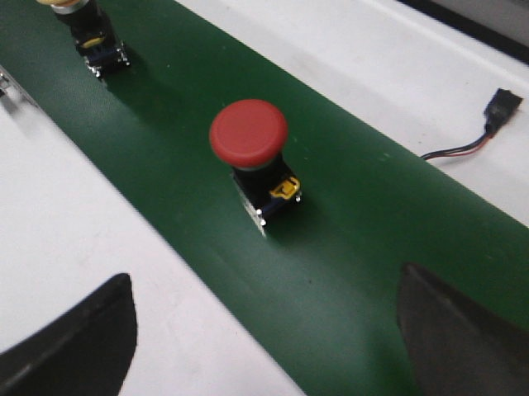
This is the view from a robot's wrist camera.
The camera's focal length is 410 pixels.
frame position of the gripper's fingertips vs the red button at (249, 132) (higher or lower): lower
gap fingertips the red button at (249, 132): 9.3 centimetres
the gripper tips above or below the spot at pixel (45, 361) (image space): above
